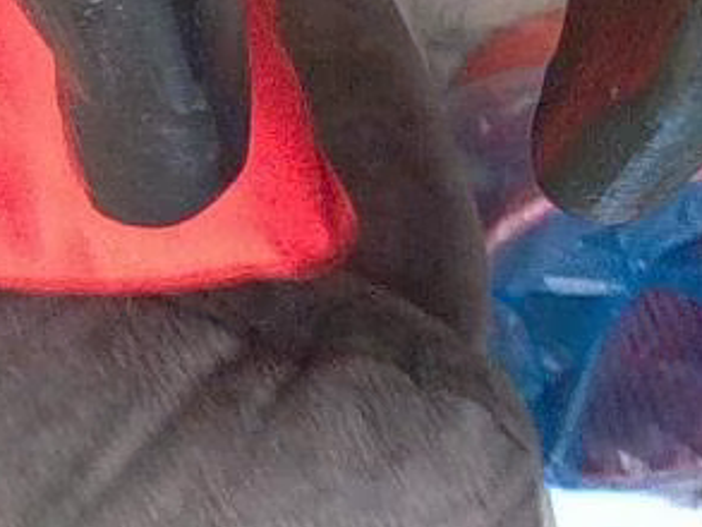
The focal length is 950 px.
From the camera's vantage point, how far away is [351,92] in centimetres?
35.4

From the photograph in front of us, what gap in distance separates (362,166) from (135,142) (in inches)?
9.49

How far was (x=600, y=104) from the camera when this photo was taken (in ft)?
0.28

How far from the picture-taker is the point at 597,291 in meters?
0.59

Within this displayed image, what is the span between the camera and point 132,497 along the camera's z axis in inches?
7.52

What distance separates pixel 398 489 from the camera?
0.656 ft

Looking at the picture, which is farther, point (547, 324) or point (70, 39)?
point (547, 324)

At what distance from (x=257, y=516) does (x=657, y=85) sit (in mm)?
142

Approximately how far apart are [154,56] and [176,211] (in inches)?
1.19

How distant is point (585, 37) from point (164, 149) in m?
0.04

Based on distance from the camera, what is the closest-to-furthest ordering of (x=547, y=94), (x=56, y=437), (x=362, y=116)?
1. (x=547, y=94)
2. (x=56, y=437)
3. (x=362, y=116)

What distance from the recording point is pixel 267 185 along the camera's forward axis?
0.565 feet

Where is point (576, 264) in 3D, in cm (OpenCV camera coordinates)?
(13.2, 0.0, 56.5)

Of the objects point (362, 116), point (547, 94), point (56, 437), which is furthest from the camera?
point (362, 116)

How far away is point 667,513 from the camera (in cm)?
112.1

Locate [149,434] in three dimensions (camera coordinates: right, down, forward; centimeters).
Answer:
(-4.1, 3.5, 19.3)

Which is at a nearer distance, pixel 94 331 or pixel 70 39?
pixel 70 39

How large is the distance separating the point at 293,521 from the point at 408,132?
0.18 m

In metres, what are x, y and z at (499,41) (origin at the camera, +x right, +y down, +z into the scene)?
(0.111, -0.167, 0.704)

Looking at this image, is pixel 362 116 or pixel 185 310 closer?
pixel 185 310

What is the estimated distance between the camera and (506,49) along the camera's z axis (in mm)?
682

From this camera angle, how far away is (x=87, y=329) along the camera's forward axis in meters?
0.20

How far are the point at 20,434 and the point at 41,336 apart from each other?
0.80 inches
